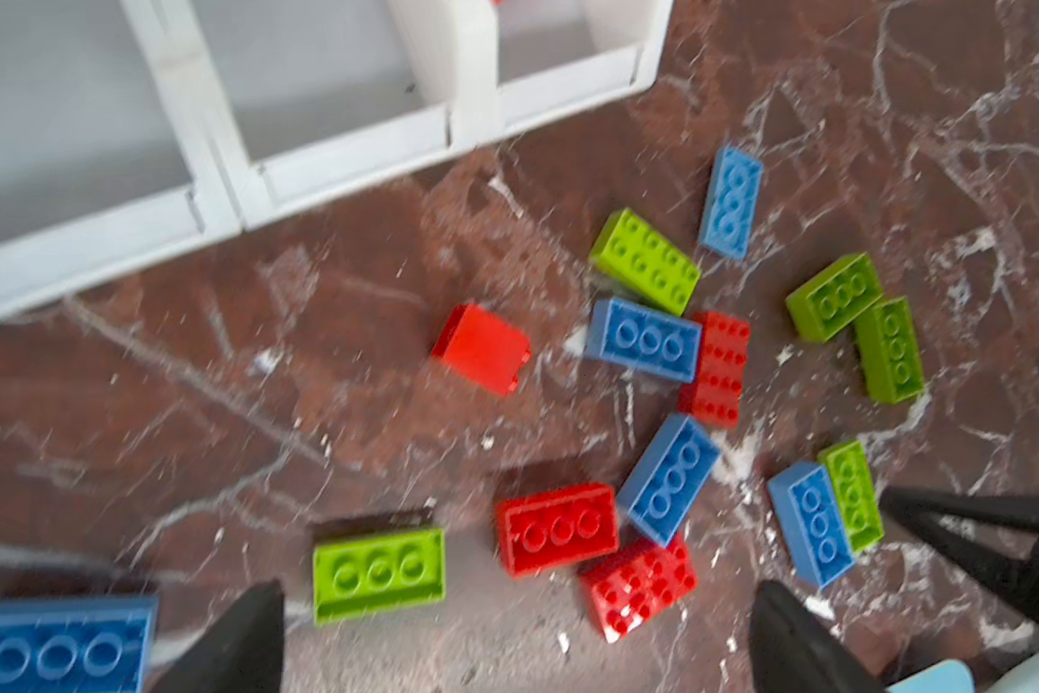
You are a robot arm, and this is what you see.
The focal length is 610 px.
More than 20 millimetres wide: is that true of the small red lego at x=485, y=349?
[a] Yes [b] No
a
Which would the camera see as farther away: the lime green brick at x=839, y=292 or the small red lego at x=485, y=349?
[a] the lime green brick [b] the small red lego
a
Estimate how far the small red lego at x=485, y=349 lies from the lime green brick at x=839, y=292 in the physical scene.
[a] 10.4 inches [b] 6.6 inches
a
